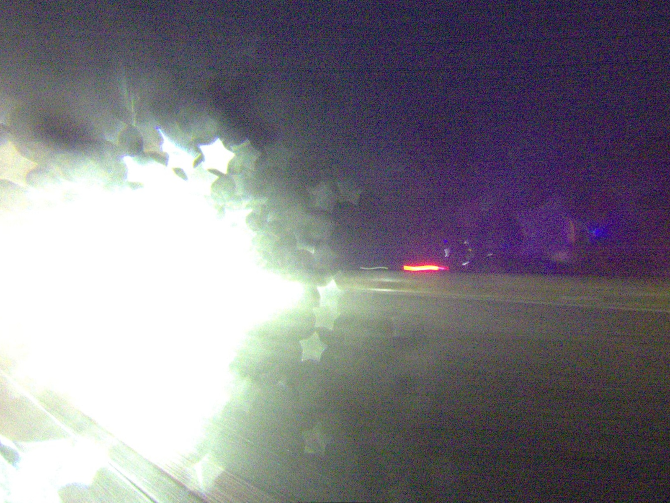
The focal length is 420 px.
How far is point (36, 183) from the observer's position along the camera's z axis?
3.62 metres

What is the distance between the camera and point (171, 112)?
1.19 m

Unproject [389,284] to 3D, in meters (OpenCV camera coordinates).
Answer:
(2.20, 1.29, 16.75)

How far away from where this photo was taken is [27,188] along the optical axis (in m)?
3.52

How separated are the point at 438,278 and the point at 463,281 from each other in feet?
3.11

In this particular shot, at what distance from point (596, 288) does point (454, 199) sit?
59.7 metres

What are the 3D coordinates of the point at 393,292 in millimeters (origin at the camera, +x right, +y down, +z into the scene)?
(2248, 1527, 15837)

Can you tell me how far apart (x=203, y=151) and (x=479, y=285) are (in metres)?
13.7

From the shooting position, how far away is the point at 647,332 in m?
7.35

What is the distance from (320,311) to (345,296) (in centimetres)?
416

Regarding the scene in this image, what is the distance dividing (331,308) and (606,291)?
780 centimetres

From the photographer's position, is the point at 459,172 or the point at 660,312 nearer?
the point at 660,312

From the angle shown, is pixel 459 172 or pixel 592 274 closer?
pixel 592 274

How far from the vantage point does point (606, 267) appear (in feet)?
38.3

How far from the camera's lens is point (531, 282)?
13111 millimetres

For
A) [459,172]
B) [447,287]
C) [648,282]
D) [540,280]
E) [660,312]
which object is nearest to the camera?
[660,312]

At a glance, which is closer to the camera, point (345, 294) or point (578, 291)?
point (578, 291)

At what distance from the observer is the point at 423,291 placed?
15.5m

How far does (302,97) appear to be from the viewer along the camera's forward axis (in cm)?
127

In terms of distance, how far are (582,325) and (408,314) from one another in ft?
12.1

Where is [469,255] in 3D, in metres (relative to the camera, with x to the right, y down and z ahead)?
(21.70, 0.62, 66.58)

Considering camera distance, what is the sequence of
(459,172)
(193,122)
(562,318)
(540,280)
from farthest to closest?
(459,172), (540,280), (562,318), (193,122)

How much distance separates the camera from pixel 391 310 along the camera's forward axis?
1073 centimetres
